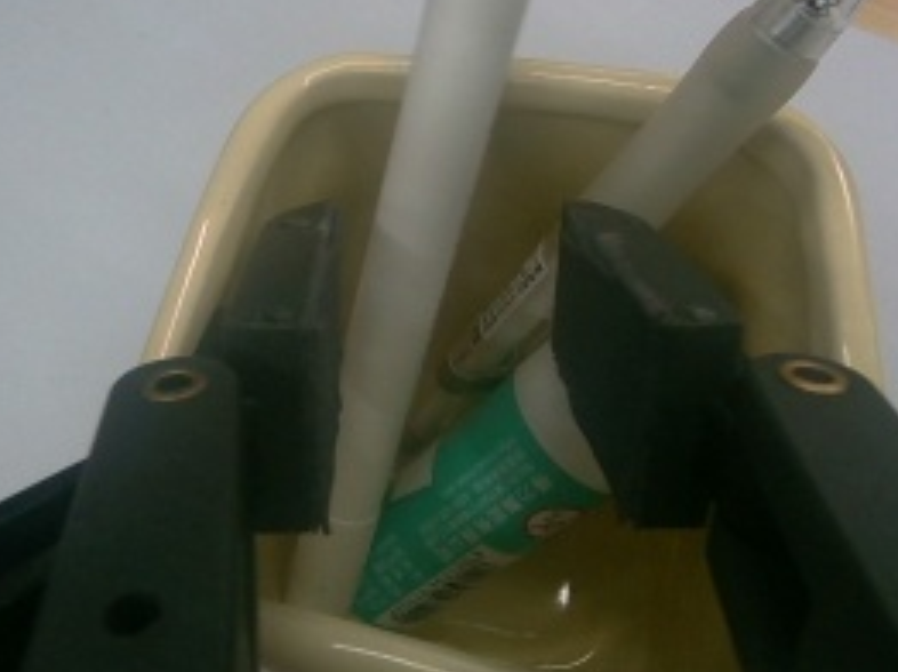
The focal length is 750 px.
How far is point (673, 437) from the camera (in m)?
0.073
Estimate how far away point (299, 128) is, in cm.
10.9
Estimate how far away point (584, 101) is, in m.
0.103
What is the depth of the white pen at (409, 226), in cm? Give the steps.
Real size ≈ 1.1 cm
Endpoints: (376, 217), (458, 240)
Size in pixels = √((458 − 376)² + (240 − 217)²) = 85 px
Depth = focal length × real size ÷ size in pixels = 750 × 1.1 ÷ 85 = 9.7 cm
